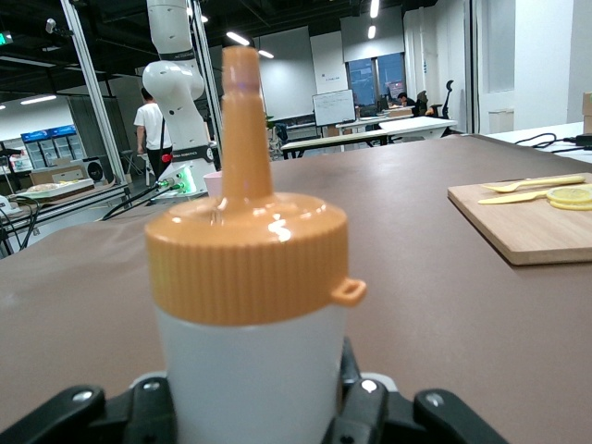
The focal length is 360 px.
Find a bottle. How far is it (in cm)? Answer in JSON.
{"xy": [253, 290], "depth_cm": 8.0}
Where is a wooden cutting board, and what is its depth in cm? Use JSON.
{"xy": [533, 233], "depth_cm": 41.0}
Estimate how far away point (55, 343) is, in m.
0.363
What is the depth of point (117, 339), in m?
0.354
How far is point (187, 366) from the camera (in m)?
0.089
